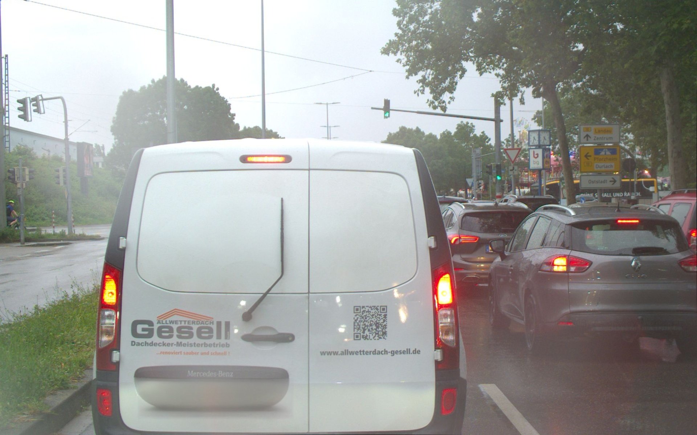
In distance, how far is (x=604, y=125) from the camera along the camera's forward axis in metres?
43.5

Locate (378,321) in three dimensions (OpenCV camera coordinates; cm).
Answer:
(14, 48, 549)

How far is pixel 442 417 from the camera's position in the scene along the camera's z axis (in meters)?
5.50

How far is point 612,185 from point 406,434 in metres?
39.1

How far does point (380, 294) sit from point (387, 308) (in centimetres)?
7

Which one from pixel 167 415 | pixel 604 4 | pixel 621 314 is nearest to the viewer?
pixel 167 415

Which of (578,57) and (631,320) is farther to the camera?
(578,57)

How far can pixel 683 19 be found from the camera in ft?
94.3

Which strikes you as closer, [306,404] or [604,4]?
[306,404]

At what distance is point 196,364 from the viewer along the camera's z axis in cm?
549

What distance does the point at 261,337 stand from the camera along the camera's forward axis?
17.9ft

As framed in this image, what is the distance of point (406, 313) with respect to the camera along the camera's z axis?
5.51 meters

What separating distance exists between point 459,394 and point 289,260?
96 centimetres

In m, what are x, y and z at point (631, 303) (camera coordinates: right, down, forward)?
(2.60, 0.82, 11.33)

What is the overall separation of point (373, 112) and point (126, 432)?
179 centimetres

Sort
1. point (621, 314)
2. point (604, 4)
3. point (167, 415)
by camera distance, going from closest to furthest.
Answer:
point (167, 415), point (621, 314), point (604, 4)

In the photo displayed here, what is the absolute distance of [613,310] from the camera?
1131 centimetres

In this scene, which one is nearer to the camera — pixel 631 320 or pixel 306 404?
pixel 306 404

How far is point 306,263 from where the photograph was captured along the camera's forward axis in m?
5.47

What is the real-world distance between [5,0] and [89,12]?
4969 centimetres

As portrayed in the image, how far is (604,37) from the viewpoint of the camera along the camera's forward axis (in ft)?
125

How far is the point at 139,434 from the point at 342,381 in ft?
3.05

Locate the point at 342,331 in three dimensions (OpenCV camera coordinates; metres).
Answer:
(-0.01, 0.52, 5.47)
